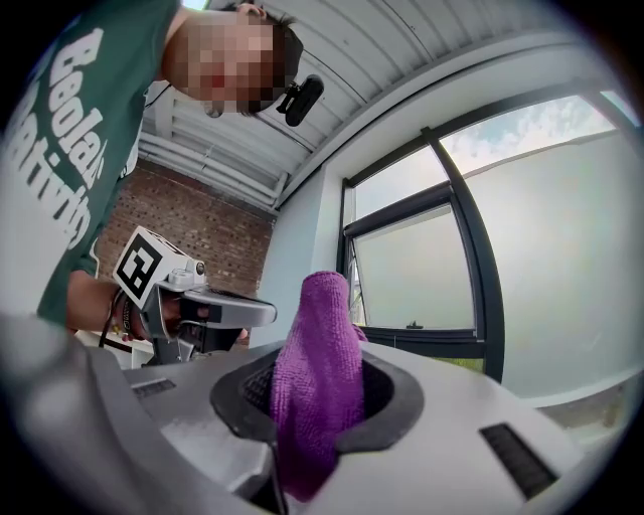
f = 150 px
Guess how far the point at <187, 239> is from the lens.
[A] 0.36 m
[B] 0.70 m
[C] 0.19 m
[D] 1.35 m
[D] 1.35 m
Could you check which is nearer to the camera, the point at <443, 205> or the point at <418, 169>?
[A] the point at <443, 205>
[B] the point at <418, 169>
[A] the point at <443, 205>
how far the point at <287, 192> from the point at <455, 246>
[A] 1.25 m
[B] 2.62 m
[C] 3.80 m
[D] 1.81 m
[D] 1.81 m
